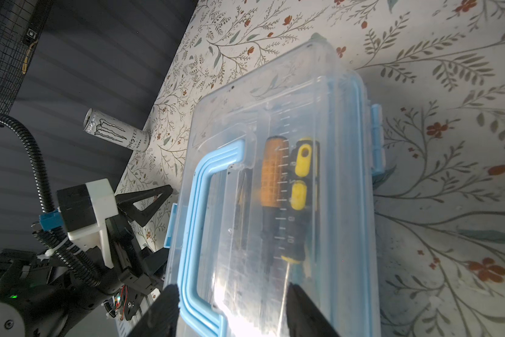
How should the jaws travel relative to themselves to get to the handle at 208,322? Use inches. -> left by 0.6 in, down by 2.1 in, forward by 0.8 in
